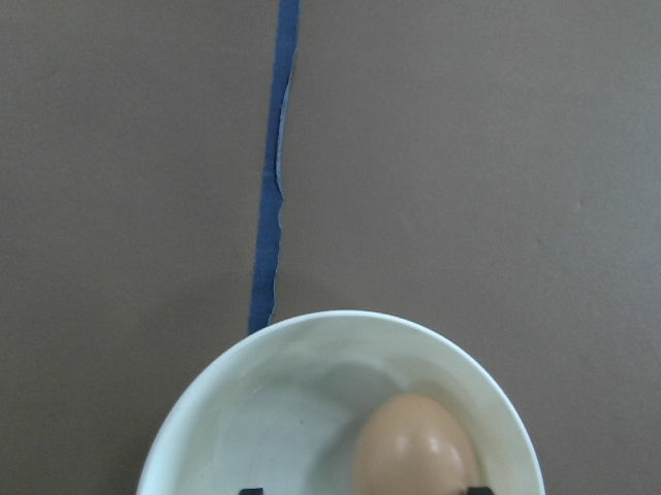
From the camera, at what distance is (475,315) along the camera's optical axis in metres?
0.20

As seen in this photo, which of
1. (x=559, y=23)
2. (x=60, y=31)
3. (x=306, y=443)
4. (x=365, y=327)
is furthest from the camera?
(x=559, y=23)

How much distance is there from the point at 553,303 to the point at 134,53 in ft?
0.70

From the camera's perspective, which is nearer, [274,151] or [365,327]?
[365,327]

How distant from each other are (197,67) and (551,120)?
0.17 m

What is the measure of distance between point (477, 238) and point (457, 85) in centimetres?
7.4

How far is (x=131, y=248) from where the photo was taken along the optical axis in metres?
0.19

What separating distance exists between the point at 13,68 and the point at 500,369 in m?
0.24

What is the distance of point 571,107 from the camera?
0.760 feet

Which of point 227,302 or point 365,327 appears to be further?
point 227,302

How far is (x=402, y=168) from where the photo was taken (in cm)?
21.3

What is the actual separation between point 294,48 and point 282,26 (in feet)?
0.04

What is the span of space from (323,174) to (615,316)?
0.14 metres

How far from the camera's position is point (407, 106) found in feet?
0.72

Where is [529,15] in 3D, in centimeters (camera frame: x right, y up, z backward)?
(9.9, 11.7, -23.9)

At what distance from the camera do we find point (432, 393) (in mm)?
180

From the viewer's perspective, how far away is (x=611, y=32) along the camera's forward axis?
0.800 feet

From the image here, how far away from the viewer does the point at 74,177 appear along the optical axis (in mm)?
194

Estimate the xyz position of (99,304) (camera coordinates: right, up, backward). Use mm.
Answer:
(-90, -21, -186)

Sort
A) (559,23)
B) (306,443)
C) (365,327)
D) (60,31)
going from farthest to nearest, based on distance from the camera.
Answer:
(559,23)
(60,31)
(306,443)
(365,327)

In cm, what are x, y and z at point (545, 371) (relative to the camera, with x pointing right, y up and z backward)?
(9.1, -5.2, -20.3)

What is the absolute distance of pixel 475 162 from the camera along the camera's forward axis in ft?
0.72

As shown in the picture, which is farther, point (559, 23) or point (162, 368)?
point (559, 23)
